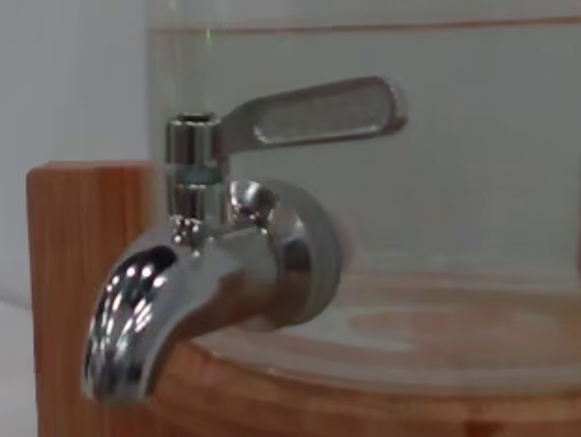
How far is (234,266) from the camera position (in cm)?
22.9

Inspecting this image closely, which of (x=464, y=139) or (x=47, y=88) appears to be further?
(x=47, y=88)

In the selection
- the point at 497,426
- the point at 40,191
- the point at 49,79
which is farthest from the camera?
the point at 49,79

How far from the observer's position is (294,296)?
0.242 meters

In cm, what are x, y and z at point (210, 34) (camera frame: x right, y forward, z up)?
(-1.8, 25.0, 4.1)

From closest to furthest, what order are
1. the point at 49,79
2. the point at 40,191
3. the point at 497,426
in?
the point at 497,426 < the point at 40,191 < the point at 49,79

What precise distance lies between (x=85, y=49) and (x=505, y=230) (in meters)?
0.401

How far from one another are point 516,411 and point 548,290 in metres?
0.028

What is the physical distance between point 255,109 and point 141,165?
0.097 m

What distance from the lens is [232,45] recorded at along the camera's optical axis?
0.245m

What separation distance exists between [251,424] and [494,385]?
52 mm

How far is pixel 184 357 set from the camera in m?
0.262

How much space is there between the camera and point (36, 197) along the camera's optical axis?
0.305 m

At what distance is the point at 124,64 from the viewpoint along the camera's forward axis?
58.6 centimetres

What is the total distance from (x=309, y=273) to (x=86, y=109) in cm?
39.3

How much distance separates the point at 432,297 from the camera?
248 mm

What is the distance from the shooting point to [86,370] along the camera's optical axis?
0.214 meters

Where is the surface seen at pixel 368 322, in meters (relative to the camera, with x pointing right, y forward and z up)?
(0.017, 0.250, -0.022)

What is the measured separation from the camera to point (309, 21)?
9.41 inches

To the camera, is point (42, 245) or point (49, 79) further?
point (49, 79)

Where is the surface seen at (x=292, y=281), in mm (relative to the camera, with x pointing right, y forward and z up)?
(0, 241, -13)

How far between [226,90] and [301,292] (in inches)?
1.81

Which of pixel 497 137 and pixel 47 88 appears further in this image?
pixel 47 88
